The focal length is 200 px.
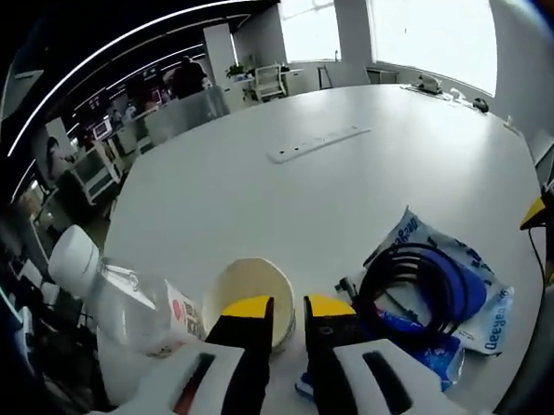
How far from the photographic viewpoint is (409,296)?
0.15 m

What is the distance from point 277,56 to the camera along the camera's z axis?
12.299ft

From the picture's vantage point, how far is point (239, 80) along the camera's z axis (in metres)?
2.91

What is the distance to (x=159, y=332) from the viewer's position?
7.8cm

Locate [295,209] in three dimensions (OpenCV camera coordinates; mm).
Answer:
(28, 3, 291)

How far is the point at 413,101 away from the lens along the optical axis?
27.81 inches

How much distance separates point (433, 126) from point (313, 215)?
0.58m

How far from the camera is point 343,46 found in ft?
7.16

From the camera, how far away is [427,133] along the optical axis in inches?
16.68

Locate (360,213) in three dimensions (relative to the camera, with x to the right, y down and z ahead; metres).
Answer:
(0.118, 0.008, 0.261)

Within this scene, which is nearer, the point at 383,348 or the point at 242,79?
the point at 383,348

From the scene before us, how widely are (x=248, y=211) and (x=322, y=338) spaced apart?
0.26m

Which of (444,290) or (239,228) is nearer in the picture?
(444,290)

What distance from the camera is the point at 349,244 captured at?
0.749 feet

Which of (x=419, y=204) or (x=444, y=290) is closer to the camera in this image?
(x=444, y=290)

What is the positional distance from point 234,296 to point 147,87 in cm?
338.2

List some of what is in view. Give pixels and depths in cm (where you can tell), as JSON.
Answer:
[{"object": "tipped plastic bottle", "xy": [124, 300]}, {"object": "power strip", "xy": [318, 143], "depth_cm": 43.7}]

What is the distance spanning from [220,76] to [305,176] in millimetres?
5671
